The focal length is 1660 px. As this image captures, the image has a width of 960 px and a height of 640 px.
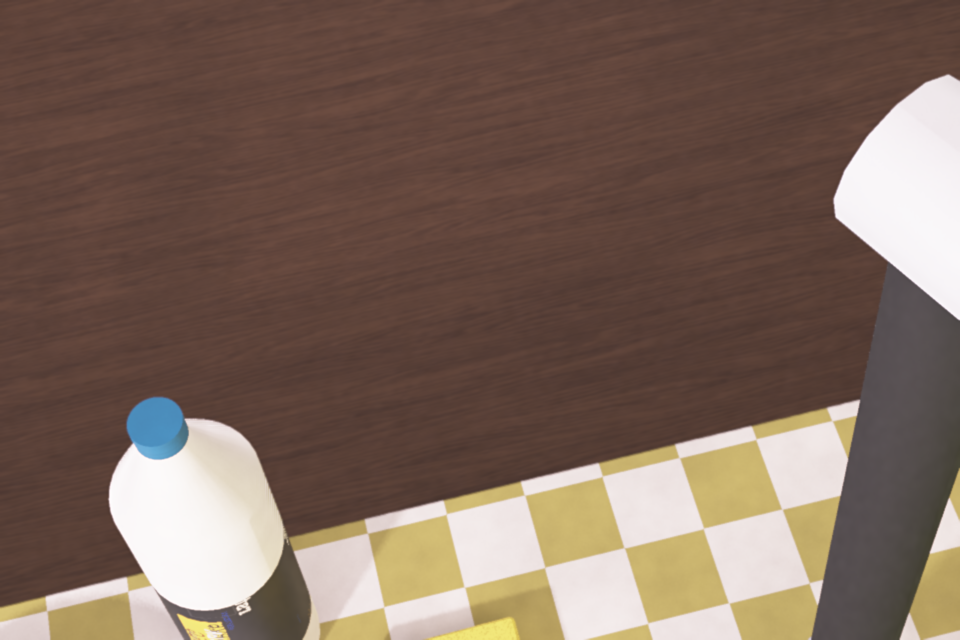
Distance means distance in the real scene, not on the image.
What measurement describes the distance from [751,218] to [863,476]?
137.7cm

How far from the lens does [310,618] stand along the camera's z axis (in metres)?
1.11

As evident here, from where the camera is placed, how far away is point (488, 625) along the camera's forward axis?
1.11 metres

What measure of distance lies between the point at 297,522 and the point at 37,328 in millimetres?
428

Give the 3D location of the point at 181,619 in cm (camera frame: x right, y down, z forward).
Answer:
(-18.4, 18.5, 102.0)

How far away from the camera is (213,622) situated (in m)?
1.01

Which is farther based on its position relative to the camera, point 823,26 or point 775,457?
point 823,26

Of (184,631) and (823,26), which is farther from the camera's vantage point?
(823,26)

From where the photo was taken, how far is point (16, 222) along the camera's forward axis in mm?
2101

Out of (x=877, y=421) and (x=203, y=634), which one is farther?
(x=203, y=634)

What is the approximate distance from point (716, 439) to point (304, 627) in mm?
330

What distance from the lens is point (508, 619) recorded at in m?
1.11

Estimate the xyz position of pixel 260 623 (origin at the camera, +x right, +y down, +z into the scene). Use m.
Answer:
(-0.137, 0.189, 1.031)

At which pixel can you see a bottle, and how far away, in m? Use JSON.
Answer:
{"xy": [208, 530], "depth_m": 0.921}

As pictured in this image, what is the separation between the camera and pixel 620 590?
1.15 metres

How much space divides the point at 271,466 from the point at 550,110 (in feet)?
1.98

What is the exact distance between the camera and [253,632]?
103.5 centimetres

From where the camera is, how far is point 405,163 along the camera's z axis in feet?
6.93
